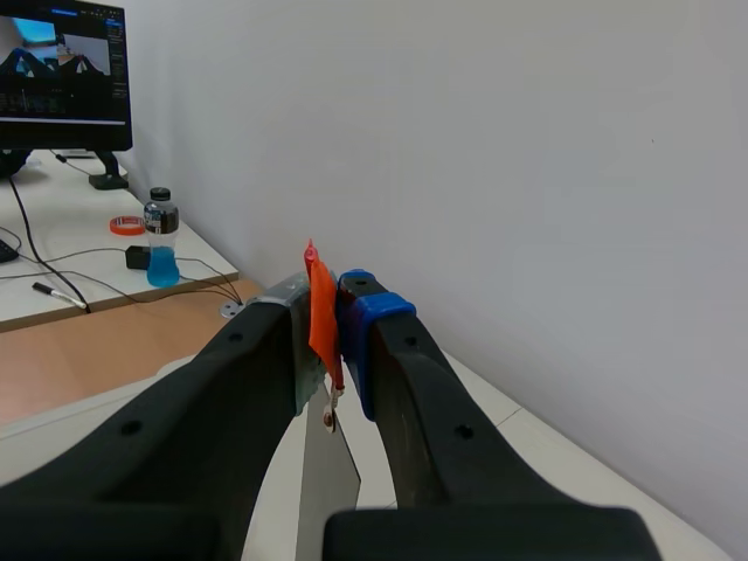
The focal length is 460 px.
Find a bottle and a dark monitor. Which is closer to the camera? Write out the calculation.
Bottle: pixel (161, 213), depth ~ 94.9 cm
Dark monitor: pixel (63, 49), depth ~ 109.8 cm
Depths: 94.9 < 109.8
Closer: bottle
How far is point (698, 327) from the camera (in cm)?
48.6
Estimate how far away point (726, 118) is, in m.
0.43
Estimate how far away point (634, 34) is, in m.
0.47
